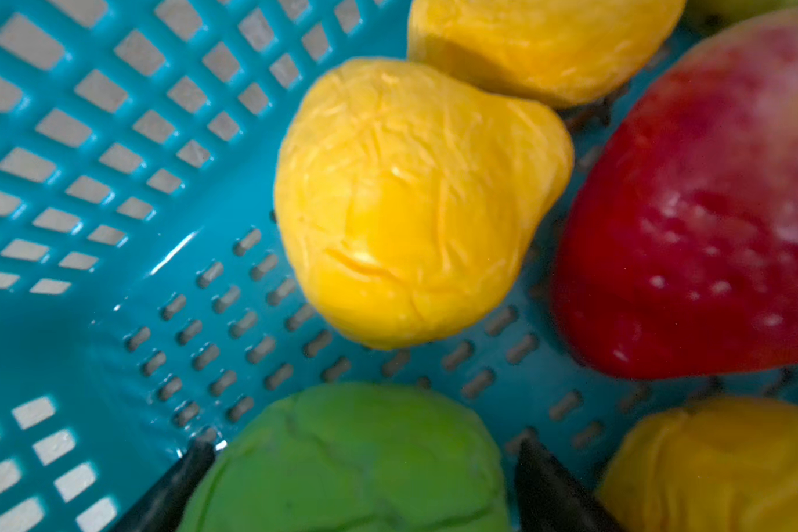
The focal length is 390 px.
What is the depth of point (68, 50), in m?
0.069
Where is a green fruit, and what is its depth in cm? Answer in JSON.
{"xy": [347, 502], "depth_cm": 5.7}
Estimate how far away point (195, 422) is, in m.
0.118
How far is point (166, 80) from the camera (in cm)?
8.4
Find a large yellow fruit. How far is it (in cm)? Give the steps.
Location: (425, 170)
Edge pixels: (340, 330), (464, 84)
Apparent size = √((464 − 340)² + (330 − 84)²) = 275 px
True size ≈ 4.7 cm
Depth = focal length × true size ÷ apparent size = 390 × 4.7 ÷ 275 = 6.7 cm
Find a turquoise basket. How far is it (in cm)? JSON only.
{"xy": [68, 61], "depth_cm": 7.0}
